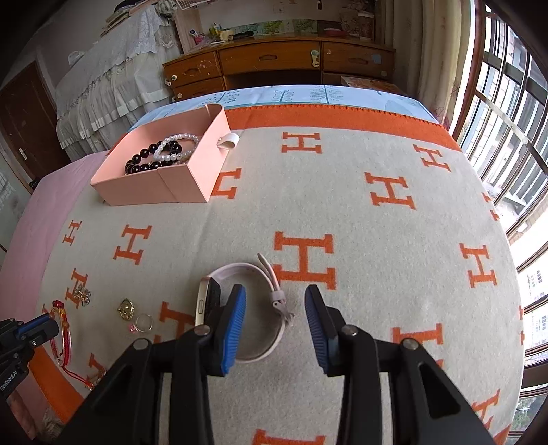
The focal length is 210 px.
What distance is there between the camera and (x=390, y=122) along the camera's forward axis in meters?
0.243

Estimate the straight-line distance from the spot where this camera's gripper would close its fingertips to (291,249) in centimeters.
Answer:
4.0

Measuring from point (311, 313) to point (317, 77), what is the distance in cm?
107.4

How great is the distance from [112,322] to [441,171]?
1.274 feet

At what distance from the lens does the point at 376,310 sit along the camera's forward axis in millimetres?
124

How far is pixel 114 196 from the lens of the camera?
0.198 m

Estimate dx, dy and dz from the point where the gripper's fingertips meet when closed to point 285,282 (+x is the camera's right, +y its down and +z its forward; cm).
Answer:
(0.6, -0.4, 1.5)

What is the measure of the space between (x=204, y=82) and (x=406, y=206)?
1154 mm

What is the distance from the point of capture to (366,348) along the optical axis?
61 millimetres

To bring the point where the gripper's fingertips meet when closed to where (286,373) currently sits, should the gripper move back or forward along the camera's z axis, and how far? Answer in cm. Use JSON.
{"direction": "back", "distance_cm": 1.8}

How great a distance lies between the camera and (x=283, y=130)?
0.244 meters

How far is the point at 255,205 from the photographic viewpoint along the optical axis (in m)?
0.183

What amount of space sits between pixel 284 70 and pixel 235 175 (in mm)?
951

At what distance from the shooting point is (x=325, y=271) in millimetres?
144

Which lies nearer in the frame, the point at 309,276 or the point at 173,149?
the point at 309,276

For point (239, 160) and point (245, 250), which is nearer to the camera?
point (245, 250)

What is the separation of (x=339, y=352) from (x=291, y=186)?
154 mm

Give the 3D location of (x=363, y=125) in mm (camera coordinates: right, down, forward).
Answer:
(122, -151, 240)

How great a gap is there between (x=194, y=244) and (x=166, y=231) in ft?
0.127

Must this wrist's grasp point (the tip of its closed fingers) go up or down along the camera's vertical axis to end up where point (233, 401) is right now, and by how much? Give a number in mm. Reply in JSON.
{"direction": "down", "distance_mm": 71}

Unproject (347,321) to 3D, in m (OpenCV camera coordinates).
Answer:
(0.048, 0.056, 0.124)

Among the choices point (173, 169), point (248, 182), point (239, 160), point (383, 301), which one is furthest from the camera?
point (239, 160)

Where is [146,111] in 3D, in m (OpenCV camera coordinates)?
(-0.755, -0.733, 0.903)

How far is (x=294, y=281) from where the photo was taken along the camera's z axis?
0.472 feet

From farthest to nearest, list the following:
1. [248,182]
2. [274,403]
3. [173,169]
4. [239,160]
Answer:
[239,160] → [248,182] → [173,169] → [274,403]

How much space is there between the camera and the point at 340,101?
0.951ft
